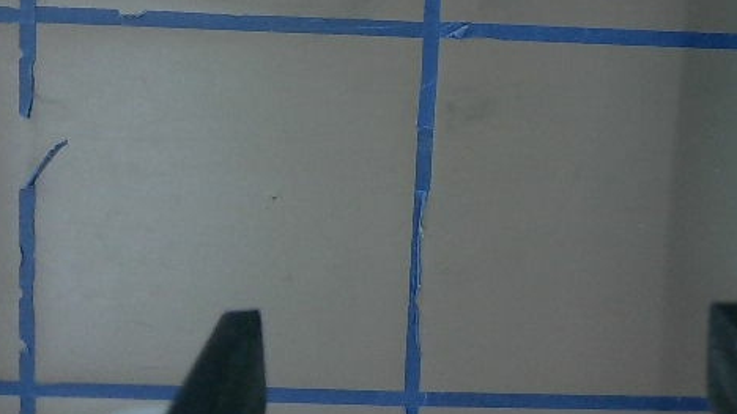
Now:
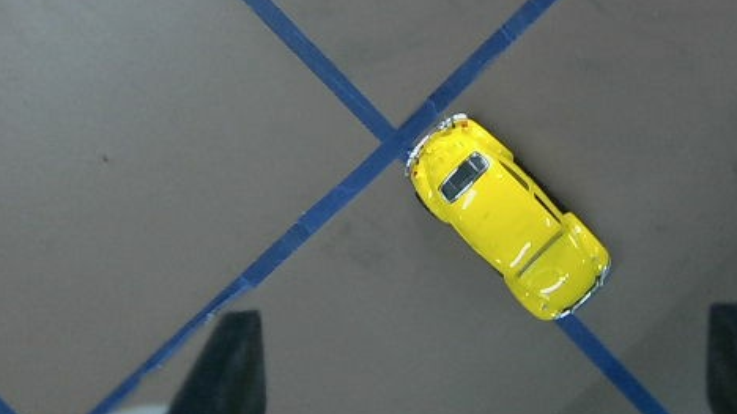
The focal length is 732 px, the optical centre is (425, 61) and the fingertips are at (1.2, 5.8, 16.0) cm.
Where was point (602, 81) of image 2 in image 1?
out of view
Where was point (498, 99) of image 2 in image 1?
out of view
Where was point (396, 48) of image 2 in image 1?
out of view
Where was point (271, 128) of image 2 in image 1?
[350, 90]
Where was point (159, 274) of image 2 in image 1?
[368, 234]
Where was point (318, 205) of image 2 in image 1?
[421, 108]
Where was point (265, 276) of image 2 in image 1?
[429, 178]
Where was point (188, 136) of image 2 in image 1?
[307, 139]
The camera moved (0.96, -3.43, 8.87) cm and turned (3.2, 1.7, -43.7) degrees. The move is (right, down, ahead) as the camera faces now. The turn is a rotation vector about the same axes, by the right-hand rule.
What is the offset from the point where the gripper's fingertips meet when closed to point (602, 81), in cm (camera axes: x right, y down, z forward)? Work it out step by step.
Same point in image 1: out of view, so can't triangulate
Estimated depth ≈ 36.2 cm
Right of the camera = (x − centre x) × depth ÷ focal length = (602 − 425) × 36.2 ÷ 732 = 8.8 cm
Down from the camera = (y − centre y) × depth ÷ focal length = (81 − 61) × 36.2 ÷ 732 = 1.0 cm
Offset = (right, down, depth) − fingertips = (8.8, 1.0, 36.2) − (1.2, 5.8, 16.0) = (7.6, -4.8, 20.2) cm
Between the fingers? no
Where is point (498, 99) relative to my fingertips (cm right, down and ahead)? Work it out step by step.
Same point in image 1: out of view, so can't triangulate
Estimated depth ≈ 36.3 cm
Right of the camera = (x − centre x) × depth ÷ focal length = (498 − 425) × 36.3 ÷ 732 = 3.6 cm
Down from the camera = (y − centre y) × depth ÷ focal length = (99 − 61) × 36.3 ÷ 732 = 1.9 cm
Offset = (right, down, depth) − fingertips = (3.6, 1.9, 36.3) − (1.2, 5.8, 16.0) = (2.4, -3.9, 20.3) cm
Between the fingers? no
